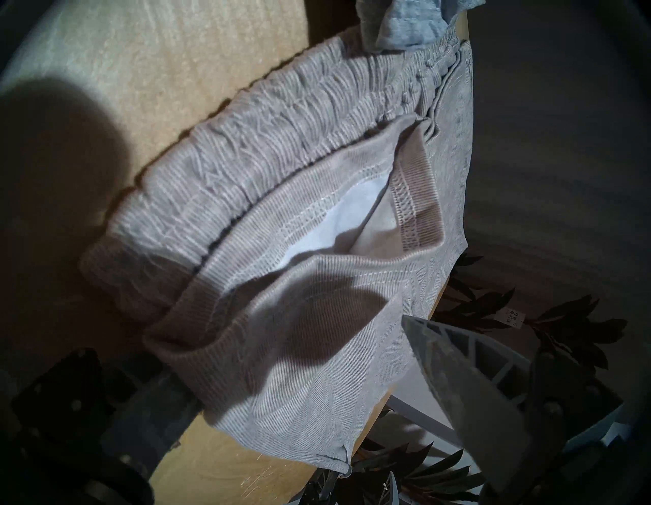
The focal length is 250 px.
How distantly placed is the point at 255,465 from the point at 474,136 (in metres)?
1.056

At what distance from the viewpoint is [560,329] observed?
880 mm

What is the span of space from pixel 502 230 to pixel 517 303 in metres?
0.333

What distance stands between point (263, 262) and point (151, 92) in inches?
2.48

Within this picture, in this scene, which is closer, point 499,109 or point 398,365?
point 398,365

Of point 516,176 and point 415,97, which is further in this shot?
point 516,176

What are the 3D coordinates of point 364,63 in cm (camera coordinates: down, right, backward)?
(-8.1, 1.9, -9.8)

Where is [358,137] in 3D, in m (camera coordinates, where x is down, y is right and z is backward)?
(-0.052, 0.017, -0.111)

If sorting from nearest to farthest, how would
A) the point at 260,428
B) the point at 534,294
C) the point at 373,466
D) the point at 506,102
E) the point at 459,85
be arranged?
the point at 260,428
the point at 459,85
the point at 506,102
the point at 373,466
the point at 534,294

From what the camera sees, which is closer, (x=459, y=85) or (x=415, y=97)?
(x=415, y=97)

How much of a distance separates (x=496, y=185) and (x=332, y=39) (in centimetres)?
106.9

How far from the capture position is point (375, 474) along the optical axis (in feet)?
2.337

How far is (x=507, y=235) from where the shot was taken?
3.348ft

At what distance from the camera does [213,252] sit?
77 mm

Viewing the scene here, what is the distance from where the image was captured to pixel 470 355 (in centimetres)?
7.3

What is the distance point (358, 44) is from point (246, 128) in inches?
2.54

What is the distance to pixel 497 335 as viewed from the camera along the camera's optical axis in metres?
1.040

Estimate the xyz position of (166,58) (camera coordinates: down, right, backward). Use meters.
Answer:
(-0.057, -0.046, -0.061)

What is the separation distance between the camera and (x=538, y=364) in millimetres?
51

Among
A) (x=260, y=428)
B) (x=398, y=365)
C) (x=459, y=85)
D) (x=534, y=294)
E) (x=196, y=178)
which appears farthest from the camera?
(x=534, y=294)

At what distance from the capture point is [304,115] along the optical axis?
0.289ft

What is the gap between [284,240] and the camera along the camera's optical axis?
0.303 ft

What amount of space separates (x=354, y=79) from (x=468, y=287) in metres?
1.238
